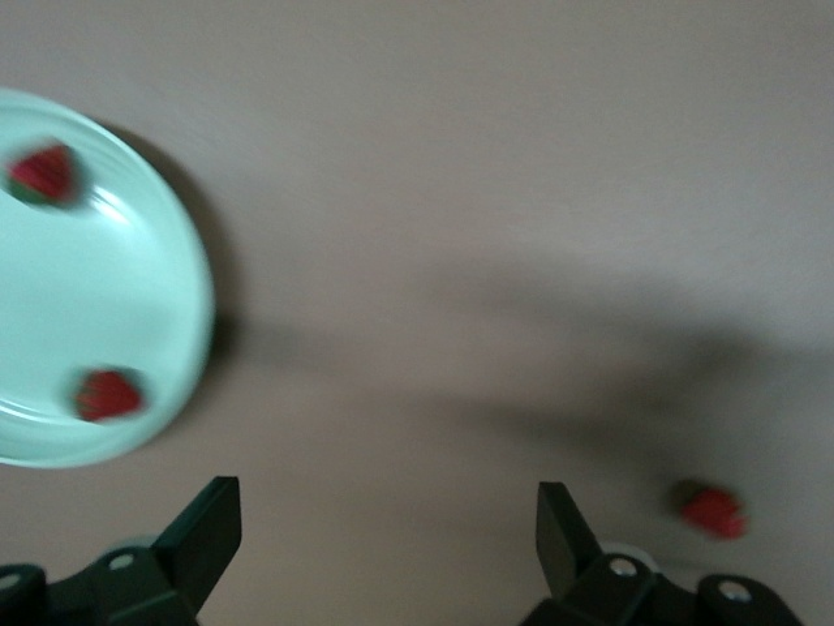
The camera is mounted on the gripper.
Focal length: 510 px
To push the red strawberry at [106, 394] away from the gripper, which side of it should your hand go on, left or right, as seen from the camera? -> right
Pushing the red strawberry at [106, 394] from its right side in the image, would it travel toward the middle or the edge of the photo? -> the edge
